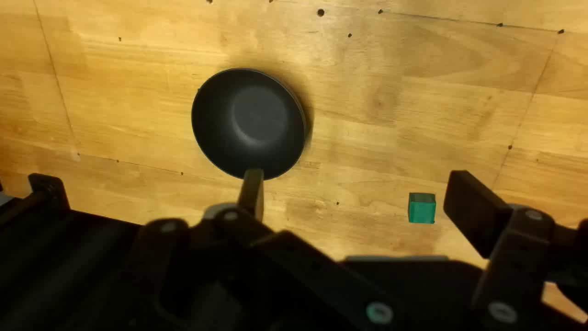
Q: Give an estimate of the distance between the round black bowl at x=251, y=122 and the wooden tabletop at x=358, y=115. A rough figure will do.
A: 17 centimetres.
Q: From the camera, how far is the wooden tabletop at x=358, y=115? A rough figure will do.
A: 51 centimetres.
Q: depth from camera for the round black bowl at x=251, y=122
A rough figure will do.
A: 55 centimetres.
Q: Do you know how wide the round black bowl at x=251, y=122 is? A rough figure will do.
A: 18 centimetres.
